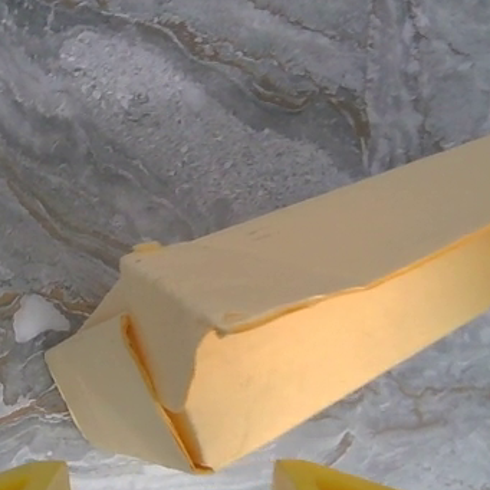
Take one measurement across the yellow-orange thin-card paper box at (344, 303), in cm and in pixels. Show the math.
Real span ≈ 5.2 cm
Opposite edges: (288, 207), (384, 371)
Apparent span = sqrt((384 - 288)^2 + (371 - 207)^2) = 190 px
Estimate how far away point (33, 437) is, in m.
0.21
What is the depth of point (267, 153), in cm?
27.6
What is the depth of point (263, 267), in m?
0.12
